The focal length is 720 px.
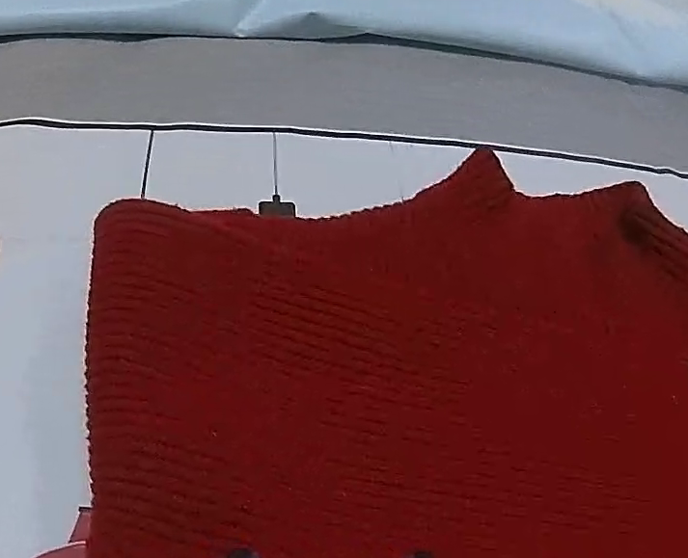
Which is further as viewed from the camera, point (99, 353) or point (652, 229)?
point (652, 229)

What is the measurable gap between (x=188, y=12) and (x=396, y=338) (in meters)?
0.30

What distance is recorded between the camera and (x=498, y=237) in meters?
0.36

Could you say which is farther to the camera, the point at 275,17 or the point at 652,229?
the point at 275,17

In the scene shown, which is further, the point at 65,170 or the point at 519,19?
the point at 519,19

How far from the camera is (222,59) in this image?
0.45 metres

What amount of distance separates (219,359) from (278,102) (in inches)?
8.89

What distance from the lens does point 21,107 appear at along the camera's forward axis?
391mm

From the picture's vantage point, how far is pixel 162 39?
0.46 metres

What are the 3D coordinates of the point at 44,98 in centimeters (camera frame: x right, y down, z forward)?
(-17.8, -11.4, 40.0)

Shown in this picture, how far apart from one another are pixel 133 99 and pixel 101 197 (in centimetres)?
8.6

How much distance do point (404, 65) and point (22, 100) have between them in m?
0.25

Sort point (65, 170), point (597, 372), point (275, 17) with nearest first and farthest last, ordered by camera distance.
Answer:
point (597, 372) → point (65, 170) → point (275, 17)

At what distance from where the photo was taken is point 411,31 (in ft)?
1.62

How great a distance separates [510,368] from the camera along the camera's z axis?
285 mm

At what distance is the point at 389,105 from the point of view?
44.4 cm

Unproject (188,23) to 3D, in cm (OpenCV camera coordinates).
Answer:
(-10.3, -17.6, 46.0)

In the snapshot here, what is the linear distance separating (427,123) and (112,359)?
272 mm

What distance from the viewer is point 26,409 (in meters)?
0.27

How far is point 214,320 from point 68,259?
0.11m

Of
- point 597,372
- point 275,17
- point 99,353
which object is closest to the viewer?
point 99,353

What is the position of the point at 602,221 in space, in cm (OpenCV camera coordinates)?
(14.5, -3.6, 38.7)

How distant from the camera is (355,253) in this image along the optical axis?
1.047 feet
